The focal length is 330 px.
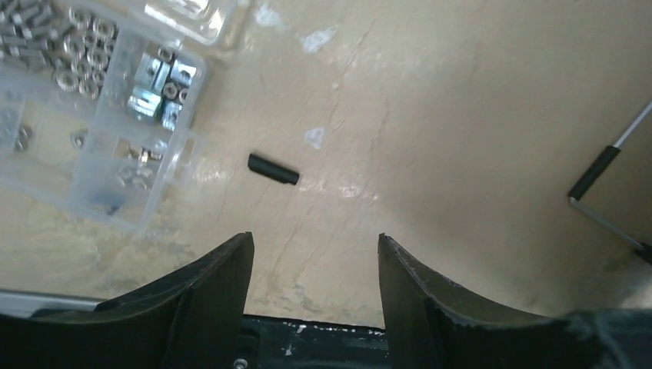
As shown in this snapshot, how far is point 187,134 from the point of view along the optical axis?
249mm

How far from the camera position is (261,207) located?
0.276 metres

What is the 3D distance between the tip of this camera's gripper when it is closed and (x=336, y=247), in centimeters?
15.1

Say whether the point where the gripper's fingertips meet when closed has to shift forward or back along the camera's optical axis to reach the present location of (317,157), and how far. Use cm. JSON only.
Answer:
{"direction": "forward", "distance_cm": 11.8}

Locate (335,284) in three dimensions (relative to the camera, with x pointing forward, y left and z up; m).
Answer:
(0.310, -0.004, -0.091)

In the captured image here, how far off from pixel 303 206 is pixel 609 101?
0.268 meters

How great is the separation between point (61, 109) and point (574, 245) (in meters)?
0.451

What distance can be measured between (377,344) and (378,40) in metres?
0.285

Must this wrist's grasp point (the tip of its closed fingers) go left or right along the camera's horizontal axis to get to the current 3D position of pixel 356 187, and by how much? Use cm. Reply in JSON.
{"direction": "right", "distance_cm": 2.9}

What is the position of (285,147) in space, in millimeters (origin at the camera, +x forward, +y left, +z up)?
(261, 36, 32)

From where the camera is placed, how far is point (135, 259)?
0.284 metres

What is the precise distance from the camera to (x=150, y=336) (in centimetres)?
6.2

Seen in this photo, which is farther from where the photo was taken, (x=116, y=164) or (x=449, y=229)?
(x=449, y=229)

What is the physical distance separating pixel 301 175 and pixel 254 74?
85 mm

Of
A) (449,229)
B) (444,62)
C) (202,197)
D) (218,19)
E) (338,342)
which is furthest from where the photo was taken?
(338,342)

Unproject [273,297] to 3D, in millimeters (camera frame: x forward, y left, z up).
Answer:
(309, 54, -103)

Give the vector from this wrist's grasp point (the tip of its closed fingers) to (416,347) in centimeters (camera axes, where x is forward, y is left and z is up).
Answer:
(-7.5, -2.7, -1.1)

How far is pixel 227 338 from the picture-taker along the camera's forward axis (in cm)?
10.8

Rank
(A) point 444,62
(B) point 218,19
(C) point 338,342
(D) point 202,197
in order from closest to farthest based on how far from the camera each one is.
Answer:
(B) point 218,19, (A) point 444,62, (D) point 202,197, (C) point 338,342

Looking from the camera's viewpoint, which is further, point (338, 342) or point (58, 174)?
point (338, 342)

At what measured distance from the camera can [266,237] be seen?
287 millimetres

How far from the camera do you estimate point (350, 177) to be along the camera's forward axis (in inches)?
10.80

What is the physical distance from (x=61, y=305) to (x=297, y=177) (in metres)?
0.242

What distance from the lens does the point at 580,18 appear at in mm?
246

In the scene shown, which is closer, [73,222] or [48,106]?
[48,106]

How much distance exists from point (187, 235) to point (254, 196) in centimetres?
6.8

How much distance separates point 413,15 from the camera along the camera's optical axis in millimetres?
235
